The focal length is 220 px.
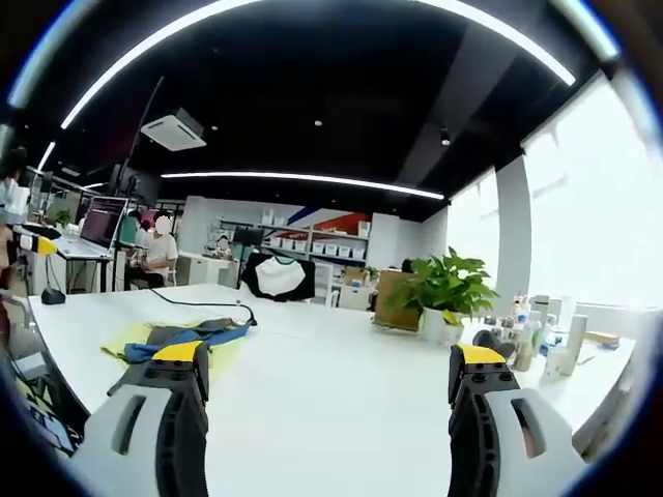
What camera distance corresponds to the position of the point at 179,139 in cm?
250.1

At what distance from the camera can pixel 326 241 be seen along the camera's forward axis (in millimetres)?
5409

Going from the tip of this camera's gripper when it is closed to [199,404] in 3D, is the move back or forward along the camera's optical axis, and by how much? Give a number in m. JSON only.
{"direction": "back", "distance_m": 0.070}

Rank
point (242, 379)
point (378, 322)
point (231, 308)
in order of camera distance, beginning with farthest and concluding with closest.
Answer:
point (378, 322)
point (231, 308)
point (242, 379)

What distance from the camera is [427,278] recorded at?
29.64 inches

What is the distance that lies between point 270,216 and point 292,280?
450.7 centimetres

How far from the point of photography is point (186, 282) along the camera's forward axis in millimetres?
3199

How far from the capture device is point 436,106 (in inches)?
70.35

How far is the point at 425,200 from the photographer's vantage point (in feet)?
15.01

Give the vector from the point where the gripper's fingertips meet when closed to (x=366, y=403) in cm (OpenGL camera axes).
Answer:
(5.4, -22.2, -18.4)

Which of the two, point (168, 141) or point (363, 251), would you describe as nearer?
point (168, 141)

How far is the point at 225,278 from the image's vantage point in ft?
12.73

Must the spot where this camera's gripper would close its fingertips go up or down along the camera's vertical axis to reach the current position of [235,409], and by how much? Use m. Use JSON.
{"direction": "down", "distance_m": 0.184}

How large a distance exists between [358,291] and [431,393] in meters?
2.70

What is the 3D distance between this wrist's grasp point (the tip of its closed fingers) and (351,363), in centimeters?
43.4

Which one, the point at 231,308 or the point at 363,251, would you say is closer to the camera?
the point at 231,308

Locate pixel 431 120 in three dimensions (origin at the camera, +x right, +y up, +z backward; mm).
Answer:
(1202, 1498, -2054)

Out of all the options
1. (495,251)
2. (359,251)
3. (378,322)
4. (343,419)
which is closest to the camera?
(343,419)

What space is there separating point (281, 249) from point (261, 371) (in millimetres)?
5168

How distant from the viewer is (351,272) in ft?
10.90

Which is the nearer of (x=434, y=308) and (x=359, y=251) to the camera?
(x=434, y=308)

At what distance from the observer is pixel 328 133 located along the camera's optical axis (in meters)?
2.82

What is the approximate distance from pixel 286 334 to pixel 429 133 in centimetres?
278.3

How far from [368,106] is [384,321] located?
231.6cm

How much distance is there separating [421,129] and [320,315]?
2.51 m

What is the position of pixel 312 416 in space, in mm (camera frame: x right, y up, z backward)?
(-26, -259, -259)

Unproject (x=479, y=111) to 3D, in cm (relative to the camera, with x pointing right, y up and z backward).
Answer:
(161.8, 147.5, -159.5)
